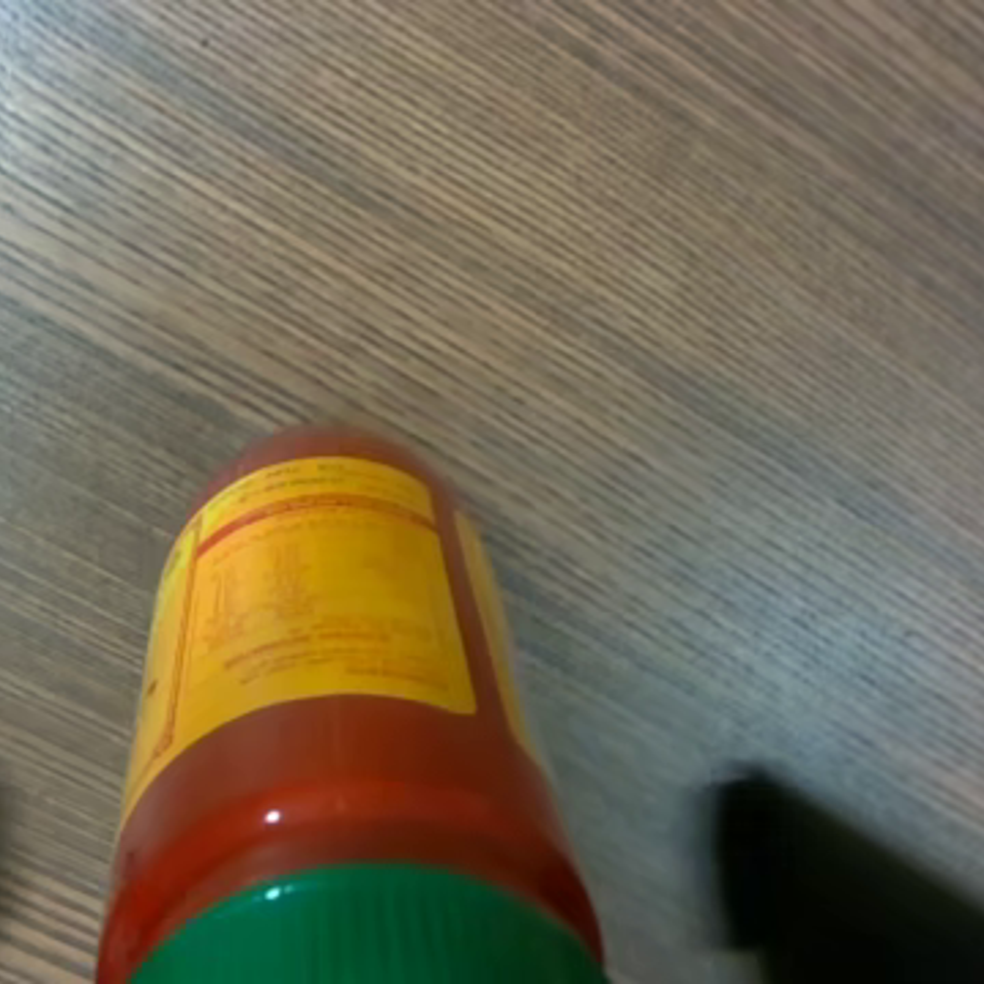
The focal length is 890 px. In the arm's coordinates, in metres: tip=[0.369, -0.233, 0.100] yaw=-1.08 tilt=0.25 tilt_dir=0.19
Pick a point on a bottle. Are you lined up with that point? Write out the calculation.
Bottle: pixel (345, 845)
Going straight down, the gripper lands at: (354, 807)
Error right in the image ≈ -0.002 m
Error up in the image ≈ 0.001 m
Image right, in the arm's axes = (cos(yaw), sin(yaw)) = (cos(-1.08), sin(-1.08)) = (0.471, -0.882)
Image up, in the arm's axes = (-sin(yaw), cos(yaw)) = (0.882, 0.471)
Move = error right × image right + error up × image up = -0.002 × (0.471, -0.882) + 0.001 × (0.882, 0.471) = (0.000, 0.002) m
Target = tip + move = (0.369, -0.233) + (0.000, 0.002) = (0.369, -0.231) m
Length of the move = √(0.000² + 0.002²) = 0.002 m
Lined up (within 0.02 m)? 0.002 < 0.02, so yes
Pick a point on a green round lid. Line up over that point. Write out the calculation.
Green round lid: pixel (340, 925)
Going straight down, the gripper lands at: (354, 807)
Error right in the image ≈ -0.002 m
Error up in the image ≈ -0.002 m
Image right, in the arm's axes = (cos(yaw), sin(yaw)) = (cos(-1.08), sin(-1.08)) = (0.471, -0.882)
Image up, in the arm's axes = (-sin(yaw), cos(yaw)) = (0.882, 0.471)
Move = error right × image right + error up × image up = -0.002 × (0.471, -0.882) + (-0.002) × (0.882, 0.471) = (-0.003, 0.001) m
Target = tip + move = (0.369, -0.233) + (-0.003, 0.001) = (0.366, -0.232) m
Length of the move = √((-0.003)² + 0.001²) = 0.003 m
Lined up to begin with (within 0.02 m)? 0.003 < 0.02, so yes
